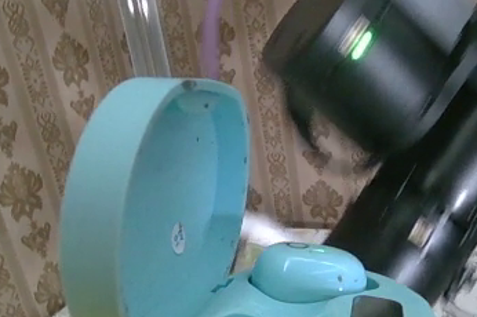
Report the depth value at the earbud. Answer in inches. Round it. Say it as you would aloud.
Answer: Four inches
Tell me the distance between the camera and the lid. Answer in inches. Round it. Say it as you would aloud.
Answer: Three inches
